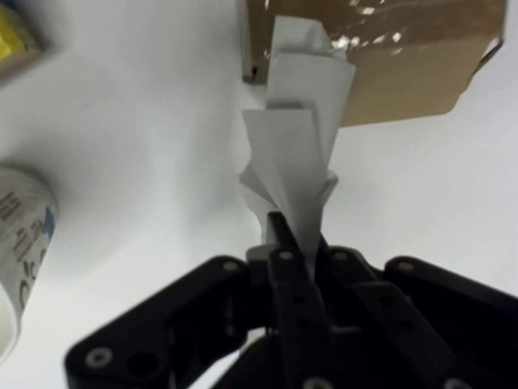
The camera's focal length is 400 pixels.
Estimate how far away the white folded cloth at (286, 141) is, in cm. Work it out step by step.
Physical span ≈ 3.5 cm
Edge pixels: (247, 136), (332, 149)
Apparent span = √((332 - 247)² + (149 - 136)²) = 86 px
Depth = focal length × physical span / apparent span = 400 × 3.5 / 86 = 16.3 cm
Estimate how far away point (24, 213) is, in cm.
20.1
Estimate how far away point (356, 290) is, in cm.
10.2
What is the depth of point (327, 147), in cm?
15.9
